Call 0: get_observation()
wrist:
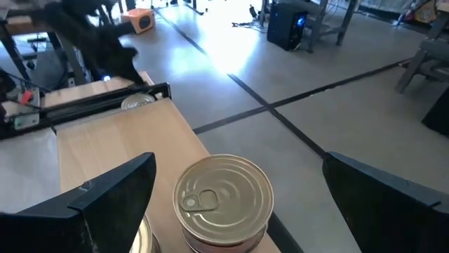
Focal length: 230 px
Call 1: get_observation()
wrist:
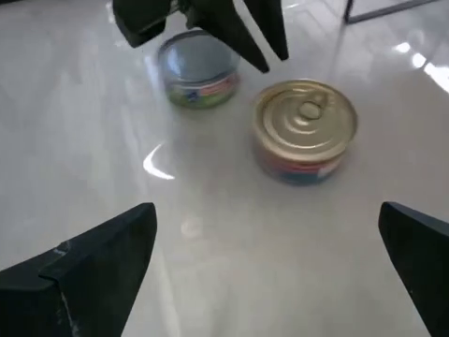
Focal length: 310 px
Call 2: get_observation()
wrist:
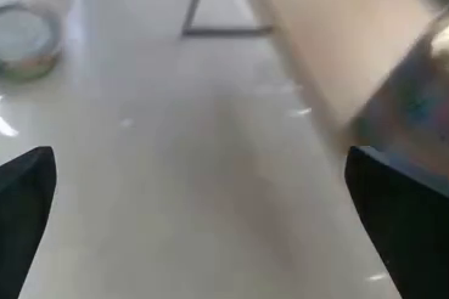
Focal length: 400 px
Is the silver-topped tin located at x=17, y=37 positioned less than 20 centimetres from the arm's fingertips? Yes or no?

no

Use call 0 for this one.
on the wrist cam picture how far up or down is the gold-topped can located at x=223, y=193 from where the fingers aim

down 7.3 centimetres

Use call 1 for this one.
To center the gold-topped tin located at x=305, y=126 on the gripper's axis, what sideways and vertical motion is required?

right 3.8 centimetres and up 0.0 centimetres

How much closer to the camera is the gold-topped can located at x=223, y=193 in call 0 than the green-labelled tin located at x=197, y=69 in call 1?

9.5 centimetres

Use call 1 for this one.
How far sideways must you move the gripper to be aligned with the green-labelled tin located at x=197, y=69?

left 5.9 centimetres

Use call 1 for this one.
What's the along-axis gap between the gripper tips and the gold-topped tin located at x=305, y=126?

about 14.4 centimetres

